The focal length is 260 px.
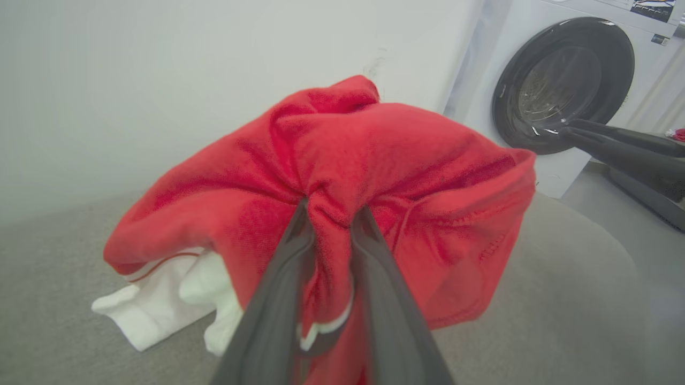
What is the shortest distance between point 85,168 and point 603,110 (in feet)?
4.630

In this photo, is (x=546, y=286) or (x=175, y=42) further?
(x=175, y=42)

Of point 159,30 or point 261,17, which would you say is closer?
point 159,30

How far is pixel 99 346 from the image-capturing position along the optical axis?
0.163 meters

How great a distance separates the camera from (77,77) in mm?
339

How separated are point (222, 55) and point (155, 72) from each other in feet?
0.359

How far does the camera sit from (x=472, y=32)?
0.989 m

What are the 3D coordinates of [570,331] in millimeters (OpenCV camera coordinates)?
(223, 143, 243)

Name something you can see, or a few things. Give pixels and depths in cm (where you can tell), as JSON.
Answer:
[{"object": "garment", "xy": [342, 176]}, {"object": "dark round door", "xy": [562, 86], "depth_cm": 85.7}, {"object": "white sleeve", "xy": [155, 305]}]

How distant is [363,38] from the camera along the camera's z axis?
25.24 inches

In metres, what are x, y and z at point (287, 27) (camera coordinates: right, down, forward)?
(-0.102, -0.304, 0.504)

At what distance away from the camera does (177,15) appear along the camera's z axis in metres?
0.383

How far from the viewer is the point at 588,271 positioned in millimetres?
314

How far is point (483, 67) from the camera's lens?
1.057 m

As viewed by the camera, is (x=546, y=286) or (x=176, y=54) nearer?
(x=546, y=286)

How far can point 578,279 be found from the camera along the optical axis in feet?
0.983

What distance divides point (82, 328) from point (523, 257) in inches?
16.85

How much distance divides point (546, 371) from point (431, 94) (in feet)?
3.046
